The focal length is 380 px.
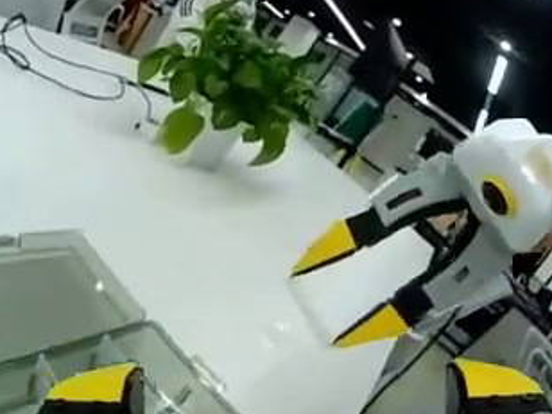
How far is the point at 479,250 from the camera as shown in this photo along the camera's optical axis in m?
0.219

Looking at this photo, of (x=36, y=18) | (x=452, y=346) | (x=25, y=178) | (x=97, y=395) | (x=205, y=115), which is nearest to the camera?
(x=97, y=395)

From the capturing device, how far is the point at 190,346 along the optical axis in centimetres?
33.5

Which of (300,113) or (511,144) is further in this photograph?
(300,113)

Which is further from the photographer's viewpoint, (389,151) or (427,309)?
(389,151)

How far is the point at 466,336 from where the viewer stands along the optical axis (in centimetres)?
267.3

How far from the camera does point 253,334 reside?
409mm

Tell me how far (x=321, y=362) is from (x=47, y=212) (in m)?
0.362

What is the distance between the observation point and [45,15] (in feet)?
2.908

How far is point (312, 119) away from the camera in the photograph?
0.713 meters

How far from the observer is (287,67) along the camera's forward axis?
650mm

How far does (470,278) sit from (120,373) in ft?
0.685

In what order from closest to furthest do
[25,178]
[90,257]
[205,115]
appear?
[90,257]
[25,178]
[205,115]

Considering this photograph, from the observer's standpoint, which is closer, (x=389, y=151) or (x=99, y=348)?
(x=99, y=348)

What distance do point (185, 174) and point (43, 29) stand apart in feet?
2.326

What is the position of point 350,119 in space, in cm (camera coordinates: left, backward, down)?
(-41.2, -203.7, -49.0)

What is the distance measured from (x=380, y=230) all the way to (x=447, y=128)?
5824mm

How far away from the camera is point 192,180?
0.664 meters

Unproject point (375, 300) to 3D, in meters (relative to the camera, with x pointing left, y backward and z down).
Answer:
(-0.195, -0.712, 0.185)

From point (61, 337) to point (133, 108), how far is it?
660 millimetres

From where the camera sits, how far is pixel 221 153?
0.741 metres

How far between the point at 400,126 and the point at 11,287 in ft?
19.027

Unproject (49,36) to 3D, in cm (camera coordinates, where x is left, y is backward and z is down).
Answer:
(63.4, -83.2, -46.6)
